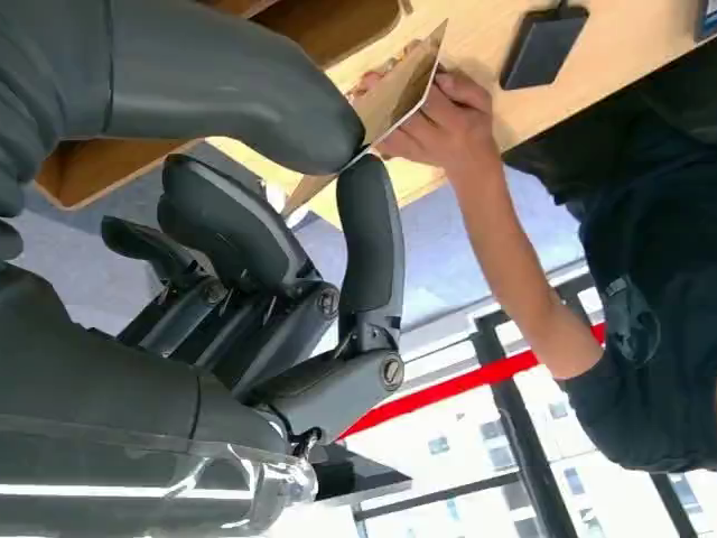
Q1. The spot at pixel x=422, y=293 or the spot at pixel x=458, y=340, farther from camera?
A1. The spot at pixel x=458, y=340 sits farther back.

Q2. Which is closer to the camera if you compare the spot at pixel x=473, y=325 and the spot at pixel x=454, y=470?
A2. Should be the spot at pixel x=454, y=470.

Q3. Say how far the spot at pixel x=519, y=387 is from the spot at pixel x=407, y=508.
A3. I'd say 1.02 m.

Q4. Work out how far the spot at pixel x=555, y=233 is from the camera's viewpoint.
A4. Roughly 2.97 m.

